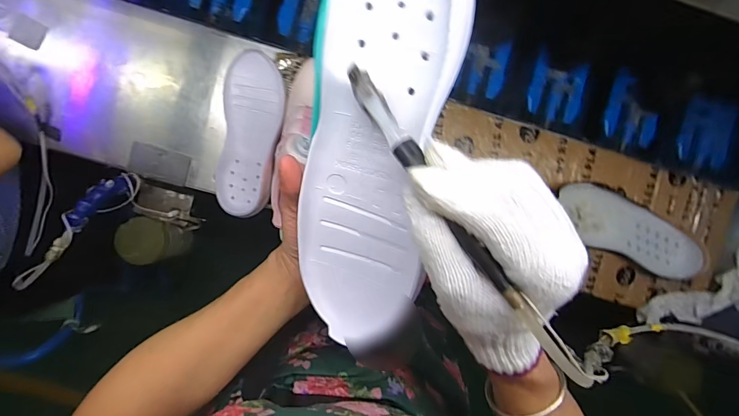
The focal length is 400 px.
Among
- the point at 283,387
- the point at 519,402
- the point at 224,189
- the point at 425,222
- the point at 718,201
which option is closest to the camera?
the point at 425,222

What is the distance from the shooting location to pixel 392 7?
0.808ft

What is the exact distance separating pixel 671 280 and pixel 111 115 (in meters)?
0.89

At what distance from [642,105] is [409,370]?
584 mm

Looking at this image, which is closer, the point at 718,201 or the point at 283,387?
the point at 283,387

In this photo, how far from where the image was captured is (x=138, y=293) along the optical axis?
1064mm

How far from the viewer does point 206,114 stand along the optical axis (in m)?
0.59

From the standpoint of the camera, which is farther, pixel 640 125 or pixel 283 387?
pixel 640 125

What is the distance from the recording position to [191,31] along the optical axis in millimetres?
580

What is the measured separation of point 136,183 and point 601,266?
0.72 m

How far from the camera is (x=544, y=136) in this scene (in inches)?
24.80

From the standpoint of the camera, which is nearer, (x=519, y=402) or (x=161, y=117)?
(x=519, y=402)

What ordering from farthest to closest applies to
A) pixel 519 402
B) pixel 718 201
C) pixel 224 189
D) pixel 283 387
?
pixel 718 201 > pixel 224 189 > pixel 283 387 > pixel 519 402

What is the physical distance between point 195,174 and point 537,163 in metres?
0.52

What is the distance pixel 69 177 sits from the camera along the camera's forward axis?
23.45 inches

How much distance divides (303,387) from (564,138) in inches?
20.79

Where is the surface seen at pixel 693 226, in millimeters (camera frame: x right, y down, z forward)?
(513, 29, 635)

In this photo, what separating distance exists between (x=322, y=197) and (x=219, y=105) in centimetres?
37.2

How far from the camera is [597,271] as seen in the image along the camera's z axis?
0.65 meters

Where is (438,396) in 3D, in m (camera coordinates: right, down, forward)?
(0.070, 0.191, 0.404)

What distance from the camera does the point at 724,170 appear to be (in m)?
0.68

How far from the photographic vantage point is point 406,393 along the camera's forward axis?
1.185 ft

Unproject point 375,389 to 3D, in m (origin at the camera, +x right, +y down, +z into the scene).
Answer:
(0.006, 0.161, 0.354)
